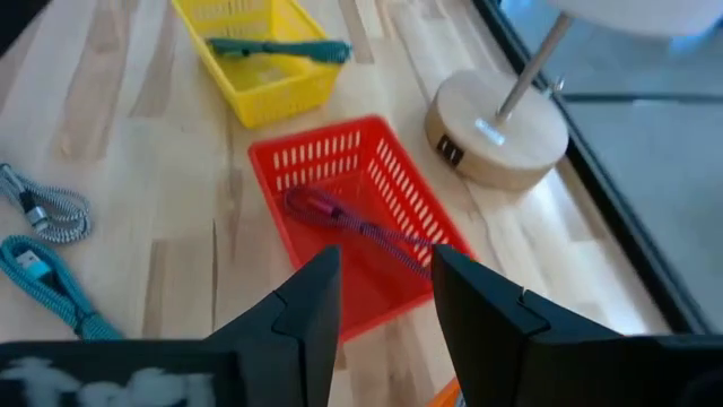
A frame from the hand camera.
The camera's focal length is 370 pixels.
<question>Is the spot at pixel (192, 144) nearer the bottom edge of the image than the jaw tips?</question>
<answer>No.</answer>
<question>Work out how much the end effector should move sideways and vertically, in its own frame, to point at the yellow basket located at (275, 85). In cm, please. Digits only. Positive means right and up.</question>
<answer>-8.2, 3.9</answer>
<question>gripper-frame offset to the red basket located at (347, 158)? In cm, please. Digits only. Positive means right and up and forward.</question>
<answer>-2.2, -2.1, 21.3</answer>
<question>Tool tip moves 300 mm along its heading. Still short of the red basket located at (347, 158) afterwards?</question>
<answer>No.</answer>
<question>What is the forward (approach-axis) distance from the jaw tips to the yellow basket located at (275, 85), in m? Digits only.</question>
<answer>0.227</answer>
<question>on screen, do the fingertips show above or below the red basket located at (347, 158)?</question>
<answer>Below.</answer>
